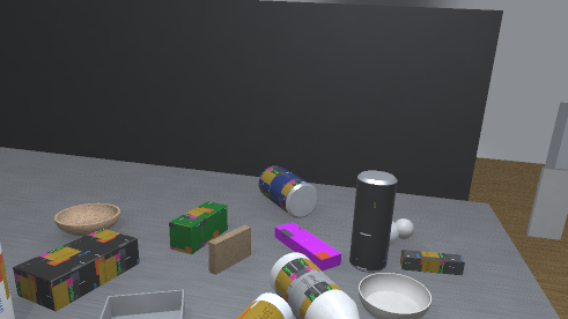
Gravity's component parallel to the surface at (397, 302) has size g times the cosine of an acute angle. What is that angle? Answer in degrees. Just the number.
90
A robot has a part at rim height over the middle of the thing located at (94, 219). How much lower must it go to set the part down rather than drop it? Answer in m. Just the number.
0.023
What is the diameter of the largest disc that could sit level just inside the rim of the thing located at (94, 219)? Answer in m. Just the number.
0.083
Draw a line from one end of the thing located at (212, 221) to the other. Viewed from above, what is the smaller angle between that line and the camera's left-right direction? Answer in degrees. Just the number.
66
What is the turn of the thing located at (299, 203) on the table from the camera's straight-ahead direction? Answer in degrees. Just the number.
28
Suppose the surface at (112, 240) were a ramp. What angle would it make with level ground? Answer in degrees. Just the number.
0
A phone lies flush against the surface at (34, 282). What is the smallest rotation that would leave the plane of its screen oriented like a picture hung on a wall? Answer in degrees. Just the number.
1
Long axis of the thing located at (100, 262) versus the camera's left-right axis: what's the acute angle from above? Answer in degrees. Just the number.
63
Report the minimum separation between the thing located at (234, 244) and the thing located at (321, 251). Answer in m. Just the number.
0.061
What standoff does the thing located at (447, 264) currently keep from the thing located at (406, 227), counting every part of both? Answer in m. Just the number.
0.068
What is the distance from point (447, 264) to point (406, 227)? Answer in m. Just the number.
0.103
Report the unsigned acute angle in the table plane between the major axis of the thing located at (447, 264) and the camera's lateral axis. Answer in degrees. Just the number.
9
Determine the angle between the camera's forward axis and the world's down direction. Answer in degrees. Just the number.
75
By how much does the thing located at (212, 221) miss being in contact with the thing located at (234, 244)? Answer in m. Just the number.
0.053
